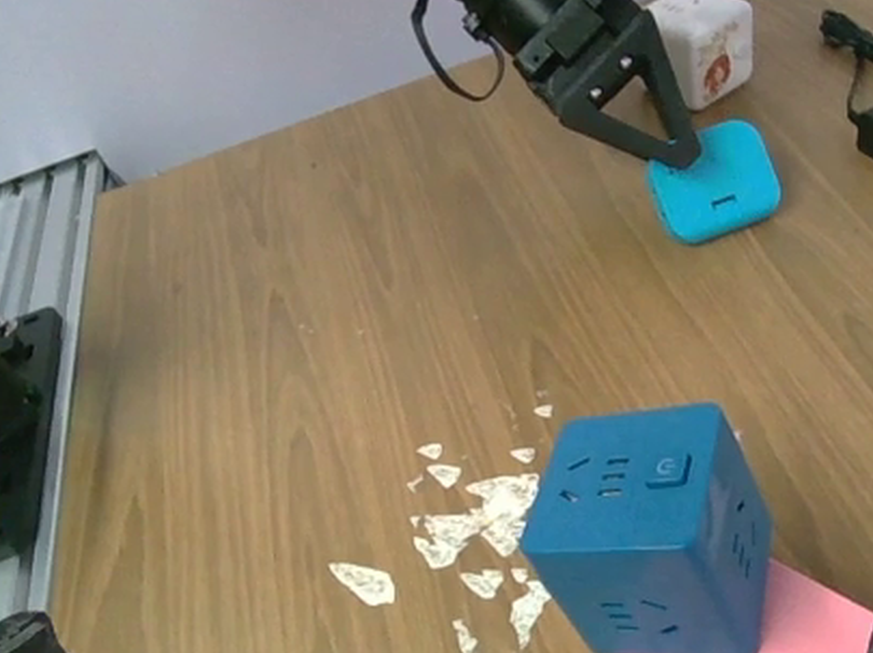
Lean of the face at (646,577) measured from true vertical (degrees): 6
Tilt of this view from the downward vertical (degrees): 49
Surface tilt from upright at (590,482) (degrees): 70
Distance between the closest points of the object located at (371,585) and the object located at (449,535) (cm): 2
